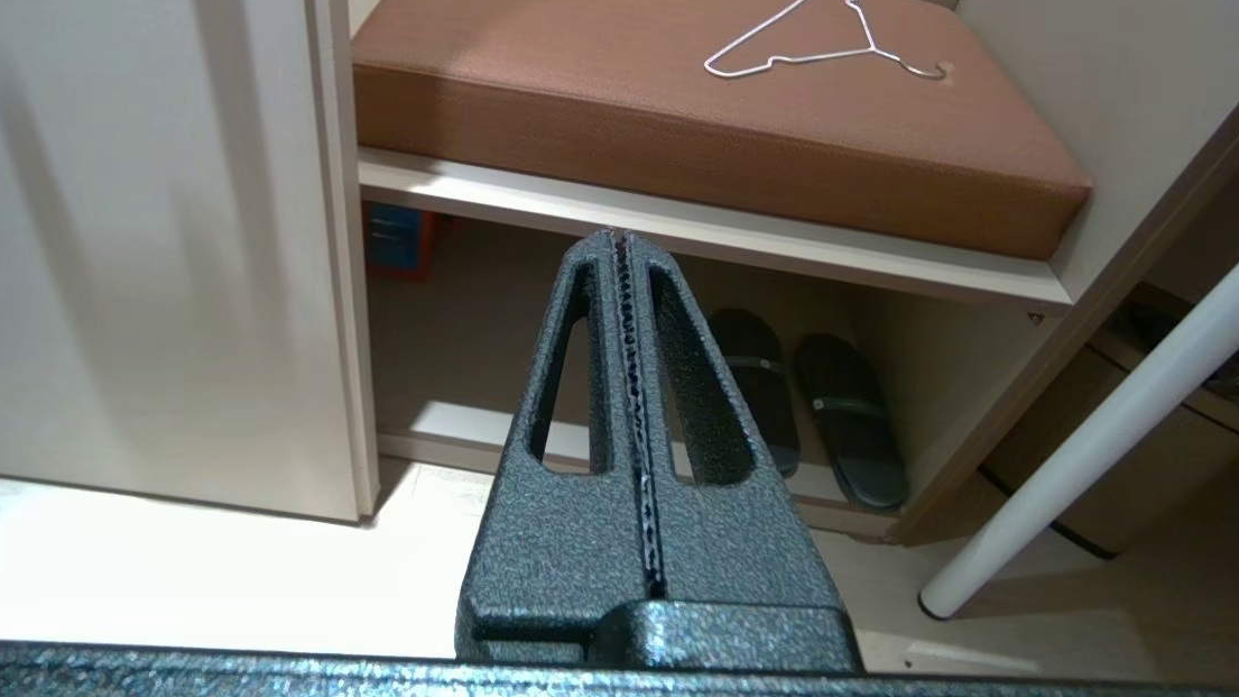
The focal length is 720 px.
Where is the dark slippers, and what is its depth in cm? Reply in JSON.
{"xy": [851, 416], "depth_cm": 93.8}
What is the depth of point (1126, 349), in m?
0.763
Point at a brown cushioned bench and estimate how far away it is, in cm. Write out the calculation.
Location: (678, 101)
Edges: (364, 24), (1060, 143)
Apparent span = sqrt((1060 - 364)**2 + (143 - 24)**2) = 706 px
Actual span ~ 66.0 cm
Depth = focal length * actual span / apparent span = 720 * 66.0 / 706 = 67.3 cm
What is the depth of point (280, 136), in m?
0.521
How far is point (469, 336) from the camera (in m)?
1.028
